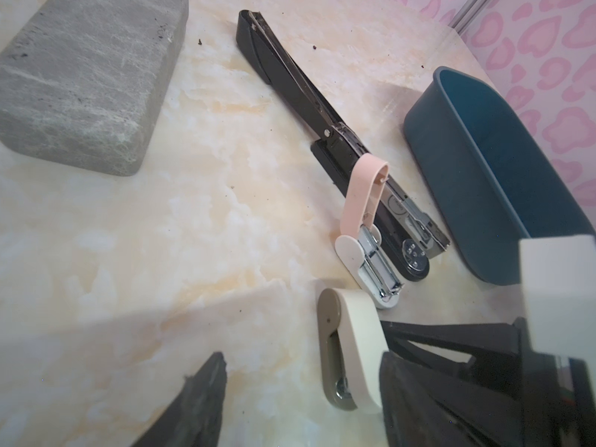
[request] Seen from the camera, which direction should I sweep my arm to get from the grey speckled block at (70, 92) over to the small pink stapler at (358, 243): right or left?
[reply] right
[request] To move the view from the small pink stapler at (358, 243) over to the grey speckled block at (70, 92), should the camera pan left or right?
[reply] left
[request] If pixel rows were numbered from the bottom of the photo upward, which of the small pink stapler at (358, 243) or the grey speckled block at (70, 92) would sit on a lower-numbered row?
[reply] the small pink stapler
